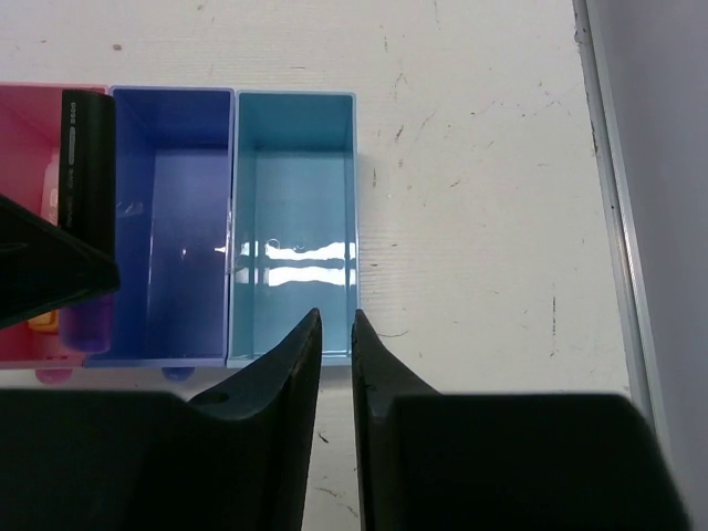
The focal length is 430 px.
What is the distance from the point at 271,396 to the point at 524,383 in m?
0.283

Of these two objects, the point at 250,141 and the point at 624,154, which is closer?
the point at 250,141

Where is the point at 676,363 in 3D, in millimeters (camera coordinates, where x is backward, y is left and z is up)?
(-337, -254, -72)

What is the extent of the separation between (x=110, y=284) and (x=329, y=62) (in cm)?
26.4

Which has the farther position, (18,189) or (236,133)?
(18,189)

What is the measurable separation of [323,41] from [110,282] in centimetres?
27.7

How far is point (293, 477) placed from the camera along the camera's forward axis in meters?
0.084

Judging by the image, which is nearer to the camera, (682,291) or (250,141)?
(250,141)

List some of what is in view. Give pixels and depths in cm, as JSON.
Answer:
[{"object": "light blue bin", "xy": [293, 166], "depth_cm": 32.8}]

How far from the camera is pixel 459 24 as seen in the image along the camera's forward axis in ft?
1.205

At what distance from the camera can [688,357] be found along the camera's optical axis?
1.093 ft

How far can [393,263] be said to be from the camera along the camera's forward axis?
32.5 centimetres

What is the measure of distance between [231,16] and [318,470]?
35.8 centimetres

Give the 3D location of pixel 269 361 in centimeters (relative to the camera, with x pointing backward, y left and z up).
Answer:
(-9.9, 1.9, -2.0)

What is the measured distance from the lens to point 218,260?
1.024ft

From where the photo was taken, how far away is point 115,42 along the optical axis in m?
0.339

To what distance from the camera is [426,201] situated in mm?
336

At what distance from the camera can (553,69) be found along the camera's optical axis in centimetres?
36.7
